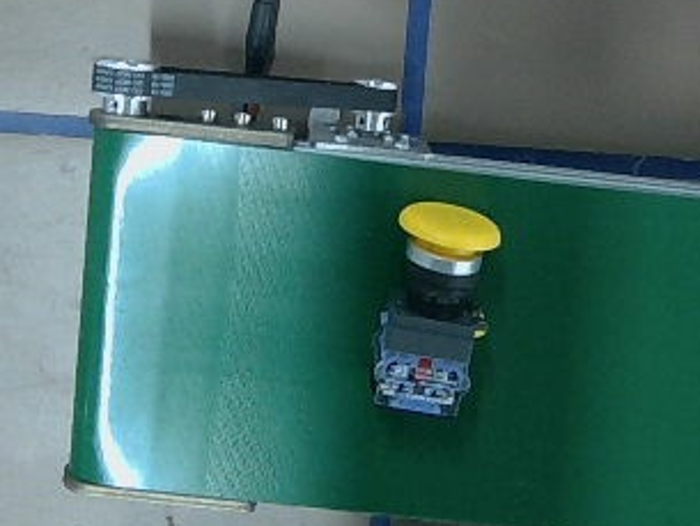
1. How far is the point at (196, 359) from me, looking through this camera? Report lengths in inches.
17.0
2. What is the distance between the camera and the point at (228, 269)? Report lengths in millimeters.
423
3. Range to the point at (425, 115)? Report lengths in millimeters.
483
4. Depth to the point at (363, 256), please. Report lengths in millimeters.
423
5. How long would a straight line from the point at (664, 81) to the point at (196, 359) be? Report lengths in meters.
0.243
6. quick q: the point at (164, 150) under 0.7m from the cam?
Yes.
